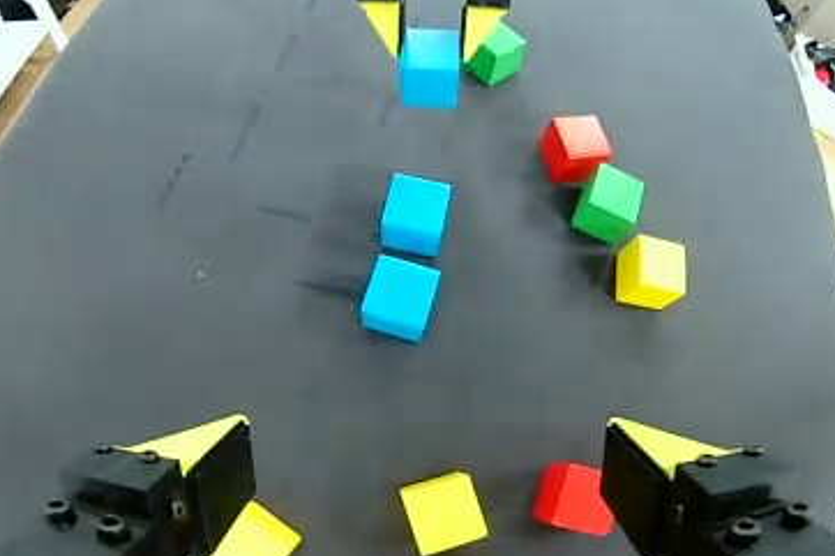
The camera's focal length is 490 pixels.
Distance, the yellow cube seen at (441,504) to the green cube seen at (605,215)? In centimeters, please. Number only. 17.1
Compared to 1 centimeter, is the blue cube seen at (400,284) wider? yes
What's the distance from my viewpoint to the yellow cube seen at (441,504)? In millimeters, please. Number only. 187
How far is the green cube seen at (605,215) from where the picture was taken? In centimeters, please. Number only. 25.5
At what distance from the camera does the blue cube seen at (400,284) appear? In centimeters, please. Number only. 22.6
